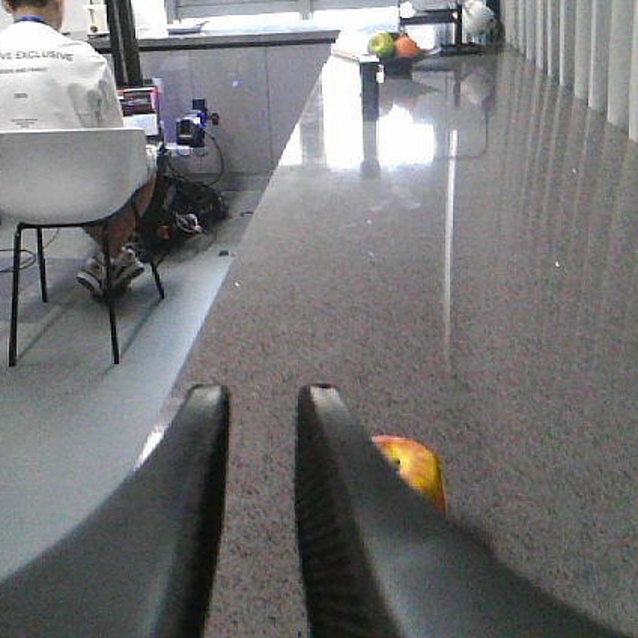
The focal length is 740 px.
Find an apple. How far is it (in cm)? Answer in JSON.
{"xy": [420, 467], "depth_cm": 46.1}
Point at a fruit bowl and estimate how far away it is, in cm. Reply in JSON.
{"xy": [393, 48], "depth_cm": 227.4}
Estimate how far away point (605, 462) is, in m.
0.555
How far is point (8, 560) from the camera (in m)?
1.666
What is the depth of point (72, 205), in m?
2.398
